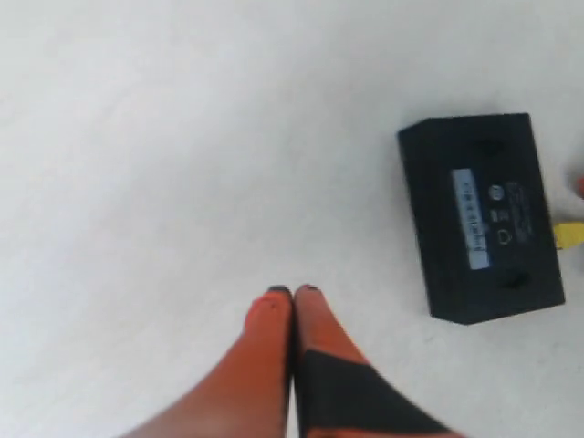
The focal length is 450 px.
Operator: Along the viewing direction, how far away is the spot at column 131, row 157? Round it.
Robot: Around 17 centimeters.
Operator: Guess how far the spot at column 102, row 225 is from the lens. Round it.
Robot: Depth: 16 centimeters.
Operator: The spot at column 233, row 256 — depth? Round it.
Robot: 18 centimeters.
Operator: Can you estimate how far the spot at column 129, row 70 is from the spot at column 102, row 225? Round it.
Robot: roughly 6 centimeters
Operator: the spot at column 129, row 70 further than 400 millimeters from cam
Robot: No.
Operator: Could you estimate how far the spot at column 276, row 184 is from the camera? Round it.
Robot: I'd estimate 18 centimeters.
